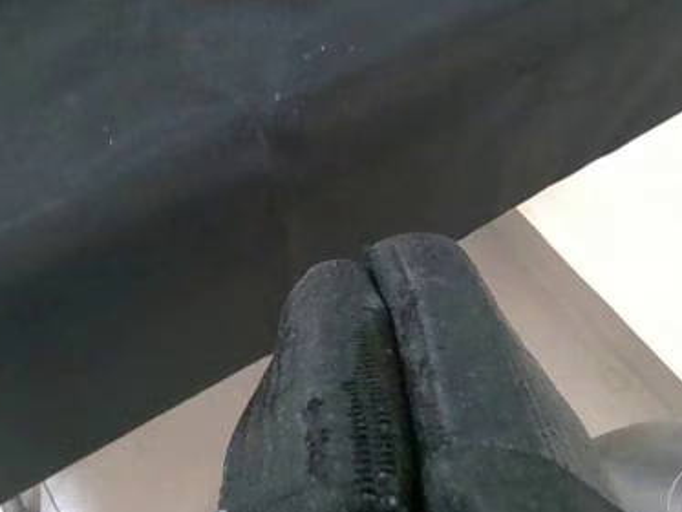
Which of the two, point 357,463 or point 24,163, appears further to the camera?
point 24,163

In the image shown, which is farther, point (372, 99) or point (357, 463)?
point (372, 99)

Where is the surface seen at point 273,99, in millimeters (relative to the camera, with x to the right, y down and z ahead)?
(-21, -48, 227)

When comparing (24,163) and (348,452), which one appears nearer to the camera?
(348,452)

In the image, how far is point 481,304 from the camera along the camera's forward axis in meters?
0.077

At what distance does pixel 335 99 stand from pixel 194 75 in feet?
0.148

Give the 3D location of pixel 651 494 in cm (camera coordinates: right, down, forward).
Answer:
(14.8, 11.3, 36.3)

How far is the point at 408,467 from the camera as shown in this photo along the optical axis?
2.47 inches

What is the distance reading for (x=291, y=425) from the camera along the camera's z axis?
0.211ft

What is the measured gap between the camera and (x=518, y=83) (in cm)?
28.8

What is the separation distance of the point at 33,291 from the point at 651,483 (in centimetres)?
30.0

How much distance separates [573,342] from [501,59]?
686mm

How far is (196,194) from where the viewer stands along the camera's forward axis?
0.728ft

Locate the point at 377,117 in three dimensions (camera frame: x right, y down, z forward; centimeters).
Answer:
(1.2, -4.7, 25.0)

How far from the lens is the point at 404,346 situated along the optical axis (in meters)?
0.073

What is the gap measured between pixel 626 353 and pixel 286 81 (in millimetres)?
781

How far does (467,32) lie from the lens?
0.258 meters

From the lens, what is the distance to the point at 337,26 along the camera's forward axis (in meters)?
0.245

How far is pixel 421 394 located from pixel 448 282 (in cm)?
1.6

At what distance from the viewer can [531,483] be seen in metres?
0.059

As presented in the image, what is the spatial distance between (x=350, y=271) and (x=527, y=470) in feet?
0.107
